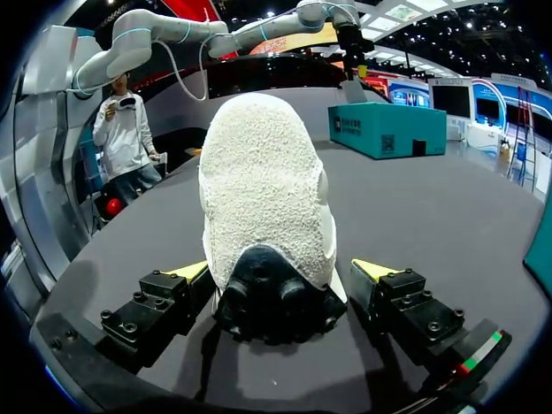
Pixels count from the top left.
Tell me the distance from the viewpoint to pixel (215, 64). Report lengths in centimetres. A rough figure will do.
196 cm, roughly.
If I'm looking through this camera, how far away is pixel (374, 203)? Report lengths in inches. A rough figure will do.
It's about 9 in away.
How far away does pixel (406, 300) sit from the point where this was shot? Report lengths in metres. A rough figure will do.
I'd say 0.05 m.
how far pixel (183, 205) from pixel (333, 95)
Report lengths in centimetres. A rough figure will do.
About 267 cm apart.
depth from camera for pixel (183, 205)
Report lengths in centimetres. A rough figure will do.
Approximately 31 cm.
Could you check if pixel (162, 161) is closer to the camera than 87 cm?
no
